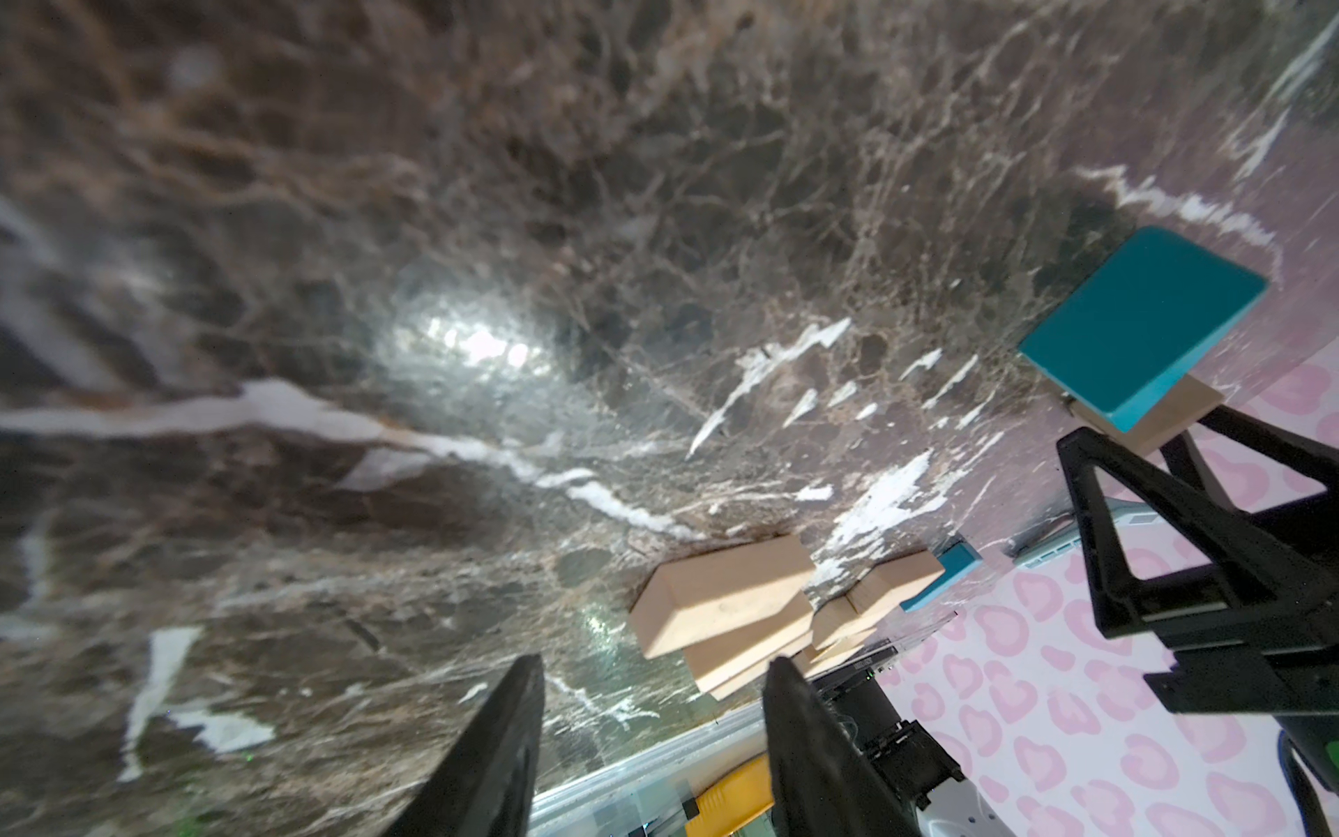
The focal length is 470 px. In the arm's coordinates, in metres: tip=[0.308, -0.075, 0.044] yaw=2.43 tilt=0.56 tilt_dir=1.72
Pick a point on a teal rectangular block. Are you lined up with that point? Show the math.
Teal rectangular block: pixel (1164, 298)
Going straight down, the gripper lands at: (597, 543)
Gap right in the picture ≈ 0.152 m
Gap up in the picture ≈ 0.035 m
Picture right, in the arm's axes = (cos(yaw), sin(yaw)) = (cos(2.43), sin(2.43)) = (-0.757, 0.653)
Picture up, in the arm's axes = (-sin(yaw), cos(yaw)) = (-0.653, -0.757)
Move = gap right × picture right + gap up × picture up = 0.152 × (-0.757, 0.653) + 0.035 × (-0.653, -0.757) = (-0.138, 0.073) m
Goal = tip + move = (0.308, -0.075) + (-0.138, 0.073) = (0.170, -0.002) m
Distance to move = √((-0.138)² + 0.073²) = 0.156 m
Lined up (within 0.02 m)? 0.156 ≥ 0.02, so no
